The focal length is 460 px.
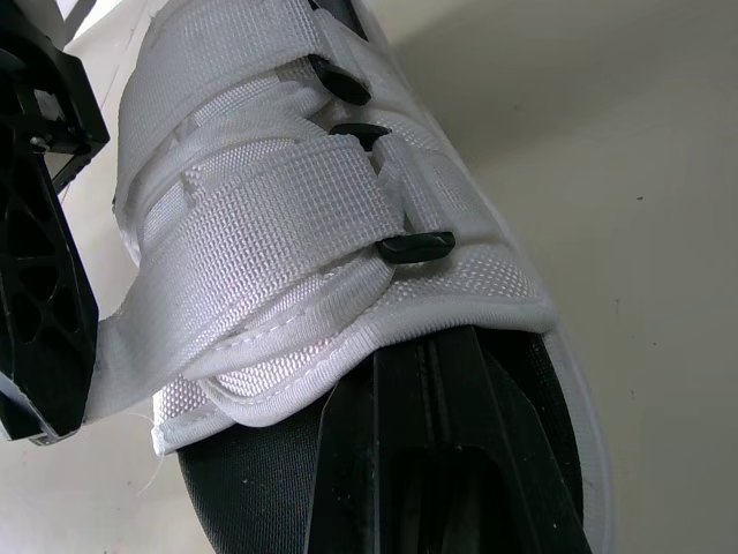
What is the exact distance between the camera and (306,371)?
0.245 ft

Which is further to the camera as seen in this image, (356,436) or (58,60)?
(58,60)

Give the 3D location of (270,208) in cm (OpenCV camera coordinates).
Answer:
(-1.7, -1.2, 7.6)

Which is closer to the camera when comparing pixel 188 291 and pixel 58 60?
pixel 188 291

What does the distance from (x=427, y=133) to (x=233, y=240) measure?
50 millimetres

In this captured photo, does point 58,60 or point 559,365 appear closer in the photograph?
point 559,365

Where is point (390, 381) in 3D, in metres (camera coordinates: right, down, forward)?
(0.003, 0.015, 0.065)

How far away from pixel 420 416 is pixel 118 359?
6.8 cm

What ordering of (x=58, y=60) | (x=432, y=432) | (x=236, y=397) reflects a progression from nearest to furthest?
1. (x=432, y=432)
2. (x=236, y=397)
3. (x=58, y=60)

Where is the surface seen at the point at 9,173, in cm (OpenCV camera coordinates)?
(-7.9, -2.3, 9.8)

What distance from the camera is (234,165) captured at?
8.3cm

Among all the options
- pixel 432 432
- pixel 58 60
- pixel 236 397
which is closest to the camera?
pixel 432 432

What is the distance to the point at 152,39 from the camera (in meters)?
0.109

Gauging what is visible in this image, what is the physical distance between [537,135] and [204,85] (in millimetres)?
100

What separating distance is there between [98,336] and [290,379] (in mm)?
51

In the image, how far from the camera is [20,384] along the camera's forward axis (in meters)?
0.084

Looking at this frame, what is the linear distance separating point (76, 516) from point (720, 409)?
0.212 metres

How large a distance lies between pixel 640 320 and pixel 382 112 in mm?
76

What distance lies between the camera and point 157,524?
16.2 centimetres

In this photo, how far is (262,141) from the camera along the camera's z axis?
85mm

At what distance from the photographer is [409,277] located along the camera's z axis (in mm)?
74

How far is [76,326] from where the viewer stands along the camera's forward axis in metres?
0.095

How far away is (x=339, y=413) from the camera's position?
65 millimetres
